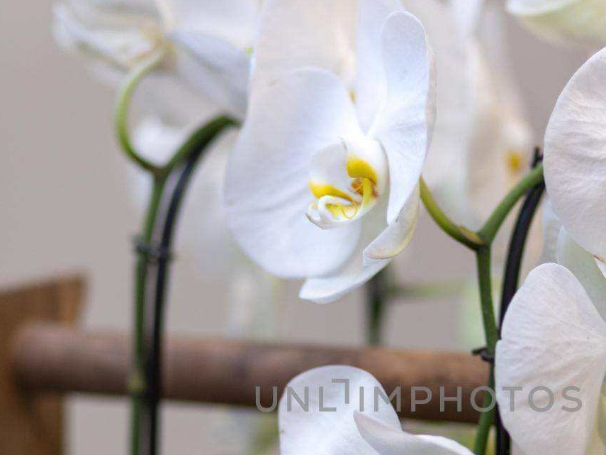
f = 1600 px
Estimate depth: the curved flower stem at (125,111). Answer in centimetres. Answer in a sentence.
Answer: The distance from the camera to the curved flower stem at (125,111) is 54.2 cm.
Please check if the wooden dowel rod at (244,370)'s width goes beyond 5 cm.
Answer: no
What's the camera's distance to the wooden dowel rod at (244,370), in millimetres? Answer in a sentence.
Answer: The wooden dowel rod at (244,370) is at a depth of 582 mm.
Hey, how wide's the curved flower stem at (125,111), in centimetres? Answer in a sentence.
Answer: The curved flower stem at (125,111) is roughly 0.5 cm across.
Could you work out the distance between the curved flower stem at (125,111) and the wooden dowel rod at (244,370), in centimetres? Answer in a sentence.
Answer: As the crow flies, the curved flower stem at (125,111) to the wooden dowel rod at (244,370) is 10.2 cm.
